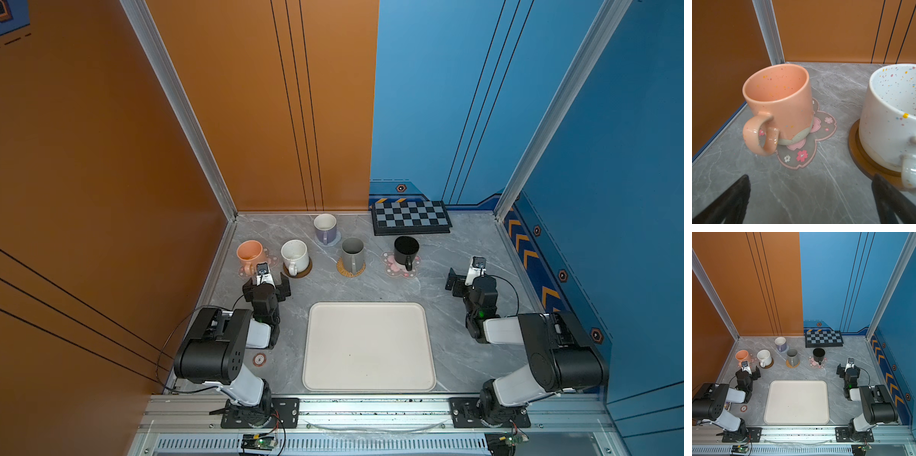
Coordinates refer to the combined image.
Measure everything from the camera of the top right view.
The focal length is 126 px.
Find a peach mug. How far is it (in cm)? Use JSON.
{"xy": [784, 102], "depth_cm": 14.2}
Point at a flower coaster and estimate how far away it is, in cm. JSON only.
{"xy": [803, 155], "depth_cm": 19.3}
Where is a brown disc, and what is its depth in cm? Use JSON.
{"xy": [865, 164], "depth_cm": 16.5}
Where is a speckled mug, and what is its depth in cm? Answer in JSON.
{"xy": [908, 124], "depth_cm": 10.0}
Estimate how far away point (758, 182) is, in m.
0.174
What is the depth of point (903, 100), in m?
0.173
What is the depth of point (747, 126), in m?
0.128
